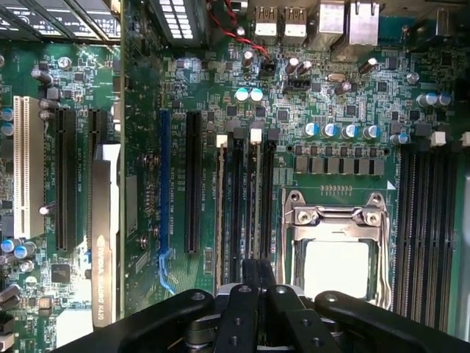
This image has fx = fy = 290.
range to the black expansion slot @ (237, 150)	18 centimetres
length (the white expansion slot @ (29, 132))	8 centimetres
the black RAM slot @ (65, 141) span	9 centimetres
